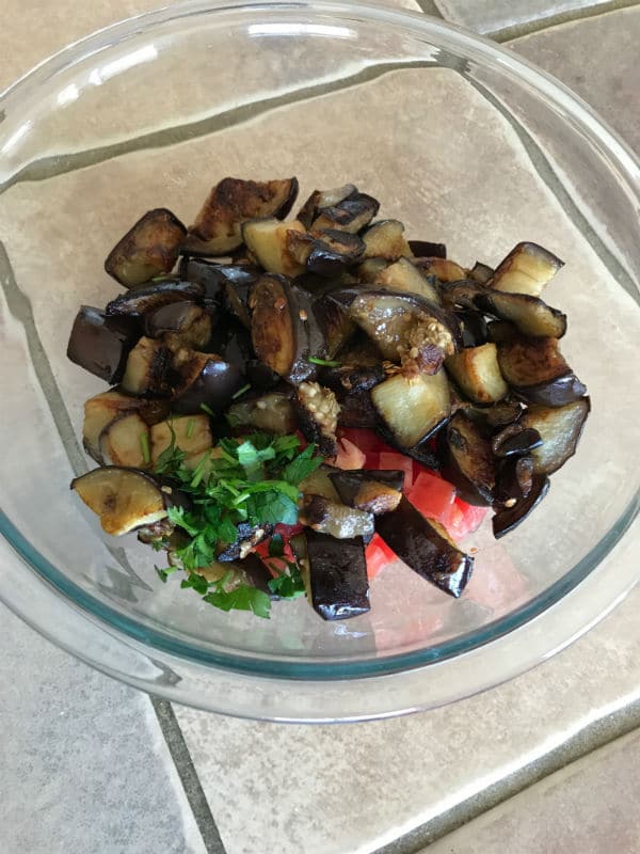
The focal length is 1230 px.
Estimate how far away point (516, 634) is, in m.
0.40
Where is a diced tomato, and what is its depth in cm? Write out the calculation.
Location: (432, 496)
Edge pixels: (418, 475), (447, 518)
Size in the image = √((447 - 418)² + (518 - 475)²) = 52 px
Real size ≈ 1.7 cm
Depth = focal length × real size / size in the image = 1230 × 1.7 / 52 = 40.2 cm
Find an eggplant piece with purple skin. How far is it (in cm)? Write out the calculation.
Location: (402, 323)
Edge pixels: (331, 291), (456, 349)
Size in the image = √((456 - 331)² + (349 - 291)²) = 138 px
Real size ≈ 4.2 cm
Depth = focal length × real size / size in the image = 1230 × 4.2 / 138 = 37.4 cm
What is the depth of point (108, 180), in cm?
45.5
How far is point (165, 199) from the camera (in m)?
0.46
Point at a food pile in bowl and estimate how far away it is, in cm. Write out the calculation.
Location: (316, 396)
Edge pixels: (68, 353), (589, 405)
Size in the image = √((589 - 68)² + (405 - 353)²) = 524 px
Real size ≈ 16.5 cm
Depth = focal length × real size / size in the image = 1230 × 16.5 / 524 = 38.7 cm
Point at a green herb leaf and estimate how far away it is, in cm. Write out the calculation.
Location: (241, 600)
Edge pixels: (203, 597), (270, 603)
Size in the image = √((270 - 203)² + (603 - 597)²) = 67 px
Real size ≈ 2.1 cm
Depth = focal length × real size / size in the image = 1230 × 2.1 / 67 = 38.6 cm
